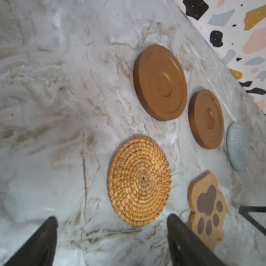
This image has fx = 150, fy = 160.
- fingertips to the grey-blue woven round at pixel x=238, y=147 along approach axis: 24.1 centimeters
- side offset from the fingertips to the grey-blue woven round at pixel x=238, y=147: right: 29.7 centimeters
